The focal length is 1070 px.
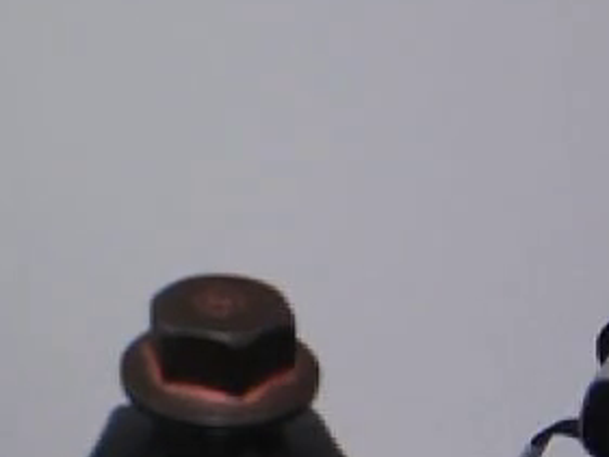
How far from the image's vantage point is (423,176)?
53.5cm

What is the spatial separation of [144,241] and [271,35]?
13.1 centimetres

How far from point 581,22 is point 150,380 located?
441 millimetres

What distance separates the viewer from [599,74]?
509 millimetres

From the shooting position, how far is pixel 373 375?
1.871ft

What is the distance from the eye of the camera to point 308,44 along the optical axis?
0.523m

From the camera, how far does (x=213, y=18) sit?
20.66 inches

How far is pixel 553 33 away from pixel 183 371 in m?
0.439

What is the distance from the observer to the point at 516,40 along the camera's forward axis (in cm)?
50.9

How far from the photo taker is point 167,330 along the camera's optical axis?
97 millimetres

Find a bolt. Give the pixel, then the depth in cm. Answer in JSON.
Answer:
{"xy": [217, 347], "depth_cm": 9.6}

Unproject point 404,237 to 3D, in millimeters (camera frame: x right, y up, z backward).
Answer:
(50, -4, -545)

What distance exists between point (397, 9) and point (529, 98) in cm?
7.5

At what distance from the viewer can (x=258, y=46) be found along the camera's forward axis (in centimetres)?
52.6

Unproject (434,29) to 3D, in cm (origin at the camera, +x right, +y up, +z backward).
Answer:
(6.1, 9.5, -51.3)
